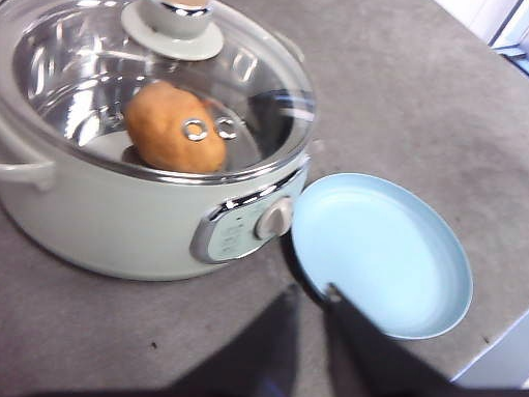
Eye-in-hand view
The approach depth from the fingertips to the orange-brown potato is about 245 mm.
The side offset from the fingertips to the orange-brown potato works out to 105 mm left.
In end-effector coordinates, the vertical delta from the gripper's pointing axis to the orange-brown potato is 1 mm up.
Relative to the end effector, the steamer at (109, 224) falls on the left.
